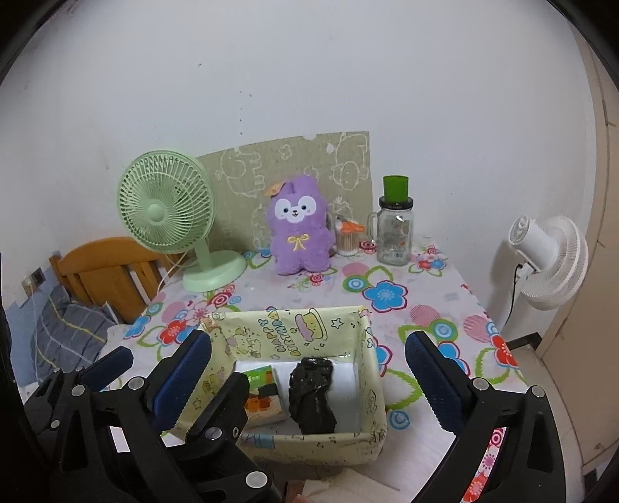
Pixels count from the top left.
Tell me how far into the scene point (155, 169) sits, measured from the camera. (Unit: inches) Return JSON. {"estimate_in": 13.2}
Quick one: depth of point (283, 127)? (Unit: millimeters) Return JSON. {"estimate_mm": 492}
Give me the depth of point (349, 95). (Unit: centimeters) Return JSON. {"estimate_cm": 44.2}
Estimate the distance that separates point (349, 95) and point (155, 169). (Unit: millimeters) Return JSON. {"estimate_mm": 441}
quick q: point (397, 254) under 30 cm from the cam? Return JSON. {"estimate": false}
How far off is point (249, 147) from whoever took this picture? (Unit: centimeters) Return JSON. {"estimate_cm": 51.8}
